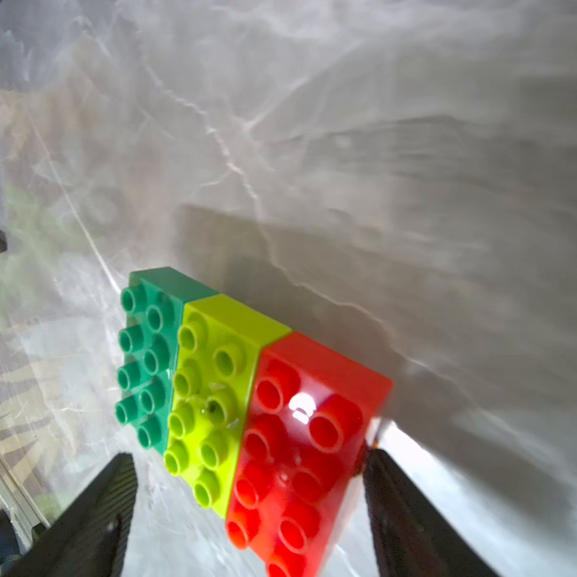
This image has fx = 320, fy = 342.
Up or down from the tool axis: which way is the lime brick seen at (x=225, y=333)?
up
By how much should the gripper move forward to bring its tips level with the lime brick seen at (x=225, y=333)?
0.021 metres
